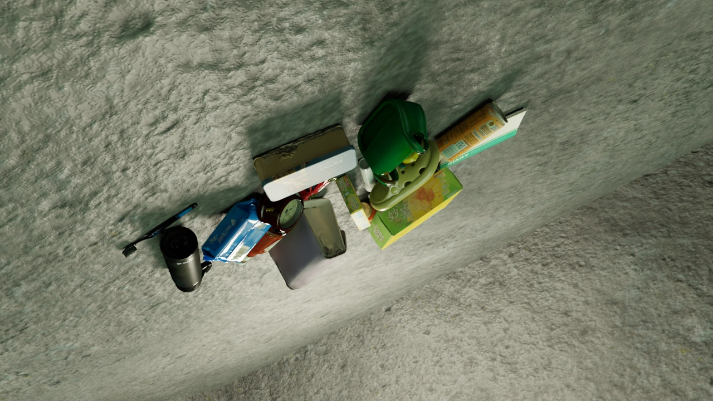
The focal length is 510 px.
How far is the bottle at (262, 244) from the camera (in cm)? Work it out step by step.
Opposite edges: (242, 264), (276, 231)
True size ≈ 10.6 cm
Size in the image = sqrt((276 - 242)^2 + (264 - 231)^2) = 47 px
Depth = focal length * true size / size in the image = 510 * 10.6 / 47 = 115.0 cm
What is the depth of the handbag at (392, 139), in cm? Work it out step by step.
Opposite edges: (360, 151), (425, 114)
True size ≈ 12.8 cm
Size in the image = sqrt((425 - 360)^2 + (151 - 114)^2) = 75 px
Depth = focal length * true size / size in the image = 510 * 12.8 / 75 = 87.0 cm
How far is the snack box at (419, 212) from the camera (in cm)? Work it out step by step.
Opposite edges: (371, 236), (457, 177)
True size ≈ 24.7 cm
Size in the image = sqrt((457 - 371)^2 + (236 - 177)^2) = 104 px
Depth = focal length * true size / size in the image = 510 * 24.7 / 104 = 121.1 cm
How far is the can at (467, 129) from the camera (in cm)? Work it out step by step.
Opposite edges: (440, 161), (504, 114)
True size ≈ 16.6 cm
Size in the image = sqrt((504 - 440)^2 + (161 - 114)^2) = 79 px
Depth = focal length * true size / size in the image = 510 * 16.6 / 79 = 107.2 cm
